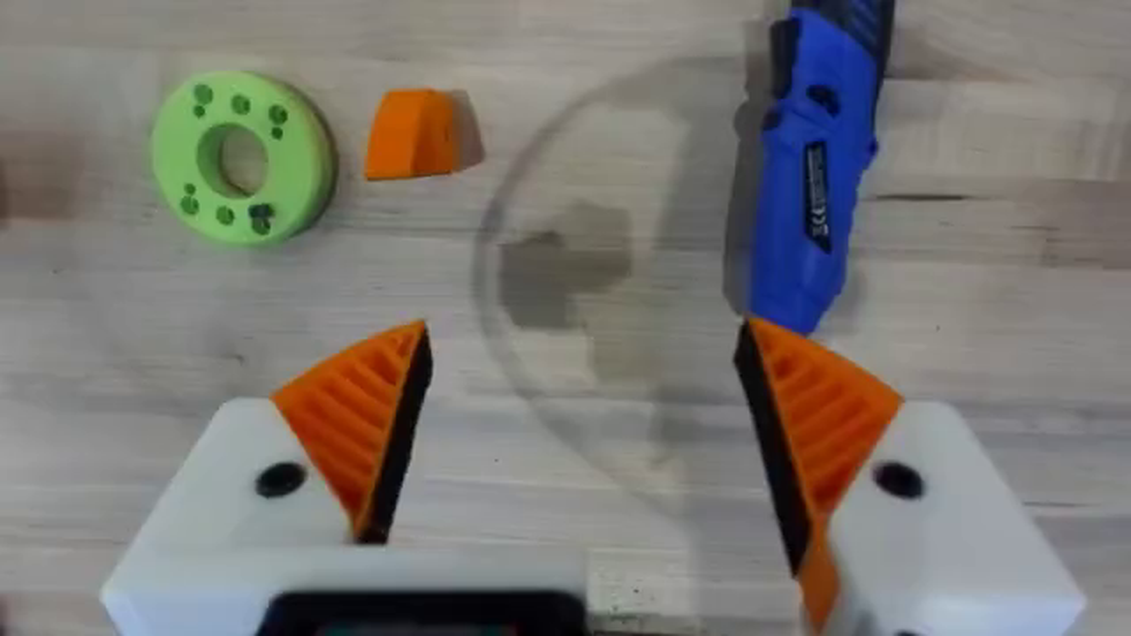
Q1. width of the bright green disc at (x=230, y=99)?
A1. Maybe 0.091 metres.

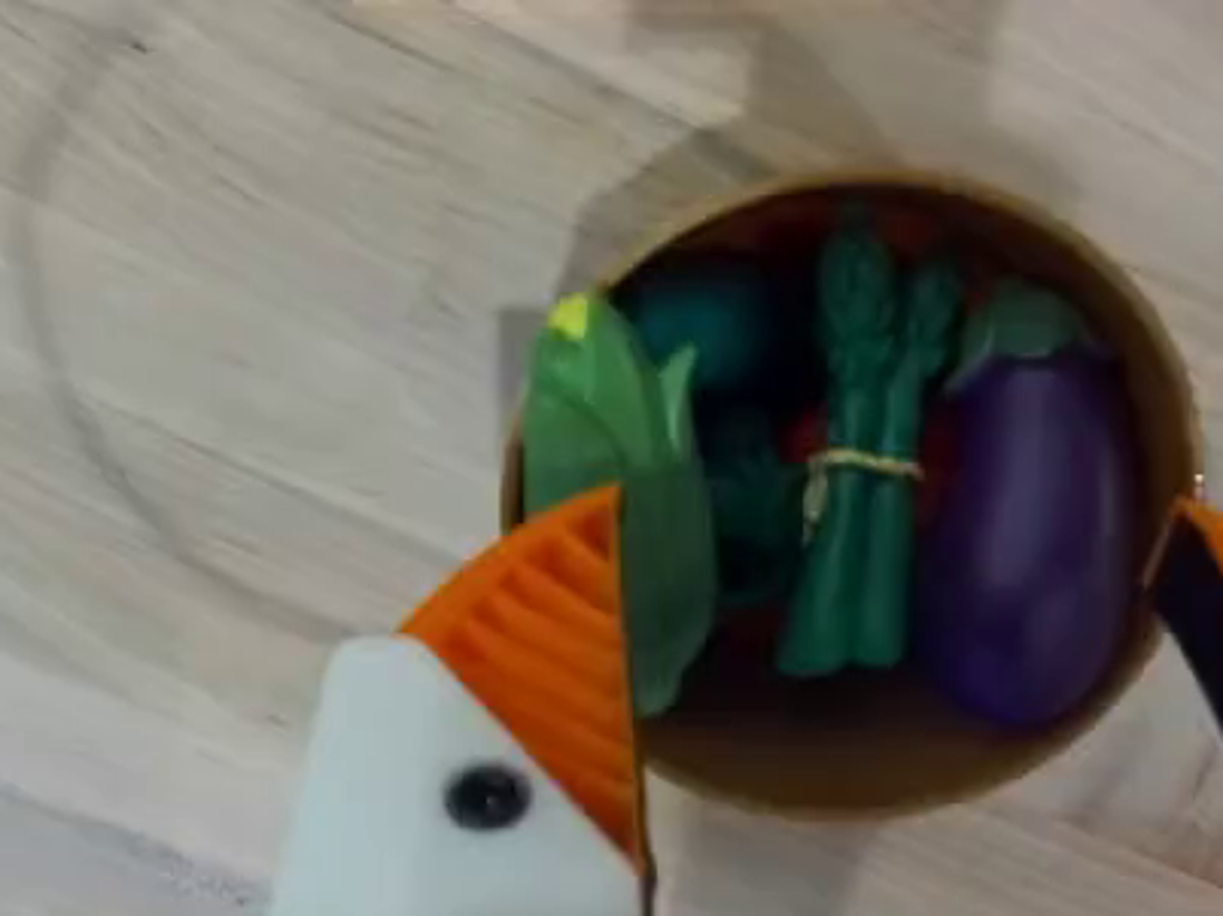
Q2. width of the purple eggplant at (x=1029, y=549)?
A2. Maybe 0.042 metres.

